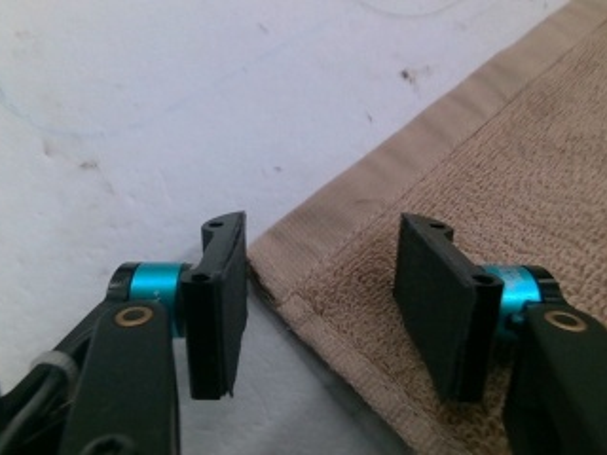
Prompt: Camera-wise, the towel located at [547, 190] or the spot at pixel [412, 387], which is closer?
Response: The spot at pixel [412, 387]

